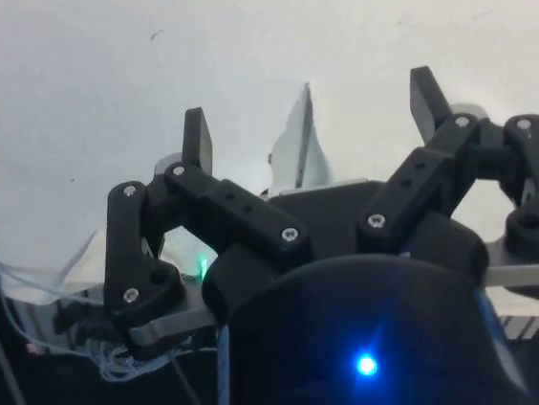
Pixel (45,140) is 0.0 inches above the table.
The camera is 19.1 inches above the table.
